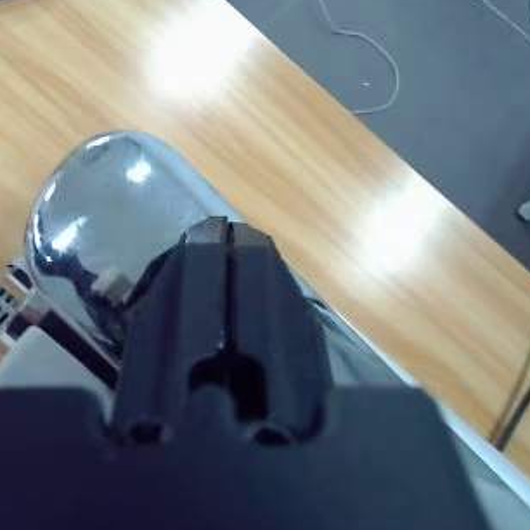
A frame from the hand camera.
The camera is 332 millimeters above the table.
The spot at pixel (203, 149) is 0 millimeters above the table.
